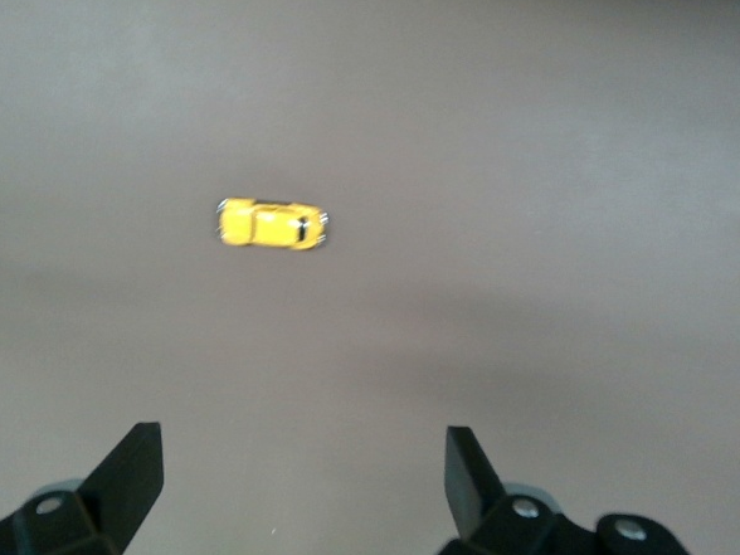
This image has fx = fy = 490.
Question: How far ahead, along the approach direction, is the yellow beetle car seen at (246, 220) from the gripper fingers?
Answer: 0.342 meters

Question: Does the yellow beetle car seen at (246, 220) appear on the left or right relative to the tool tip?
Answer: left

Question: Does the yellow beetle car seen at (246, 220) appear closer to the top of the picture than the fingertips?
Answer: yes

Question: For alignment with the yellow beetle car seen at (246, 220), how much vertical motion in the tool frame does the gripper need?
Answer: up 0.060 meters

